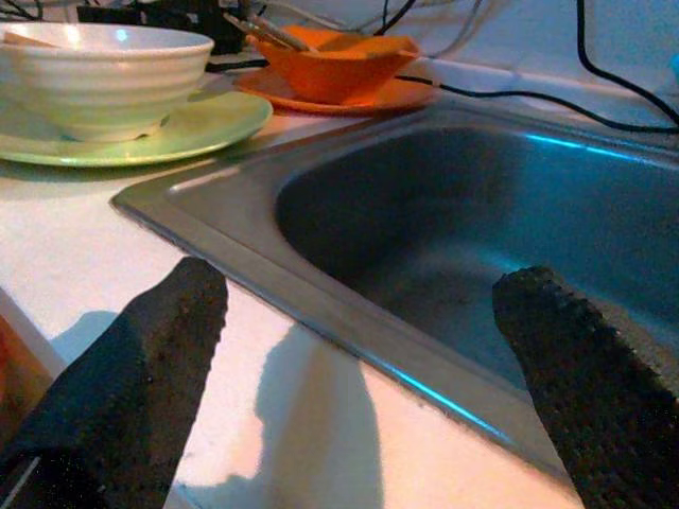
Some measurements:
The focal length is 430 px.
Question: Verify: pixel (459, 208) has smaller depth from the camera than pixel (270, 401).
Answer: No

Question: Is the camera closer to pixel (352, 113) than to pixel (554, 354)?
Answer: No

Question: Estimate how far from the lens pixel (68, 279) is. (Unit: m)
Answer: I'd estimate 0.176 m.

Question: farther from camera: pixel (102, 102) than pixel (516, 442)?
Answer: Yes

